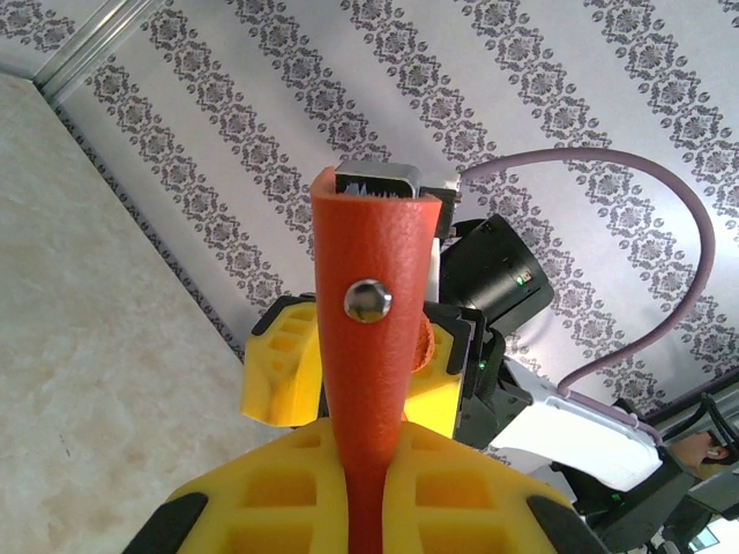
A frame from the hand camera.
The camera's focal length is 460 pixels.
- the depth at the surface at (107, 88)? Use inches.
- Somewhere near 29.3 in.
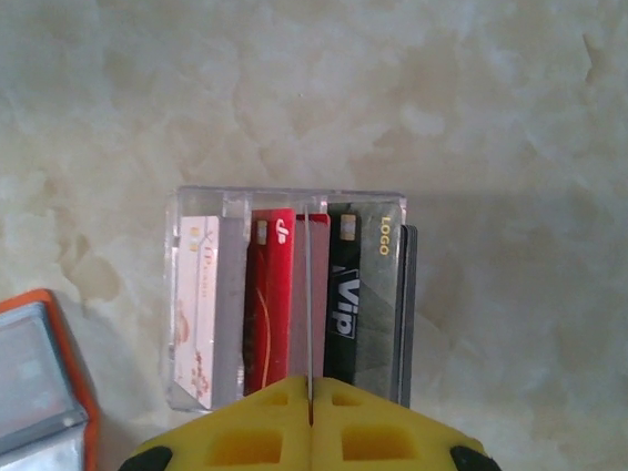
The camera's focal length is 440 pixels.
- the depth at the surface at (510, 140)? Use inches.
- Somewhere near 9.8 in.
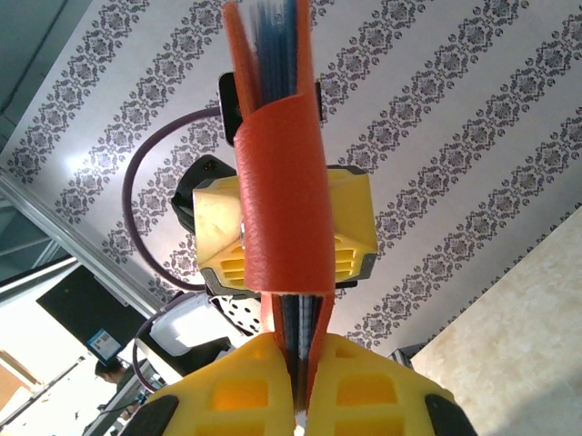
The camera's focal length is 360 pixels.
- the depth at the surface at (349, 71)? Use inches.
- Somewhere near 26.8 in.
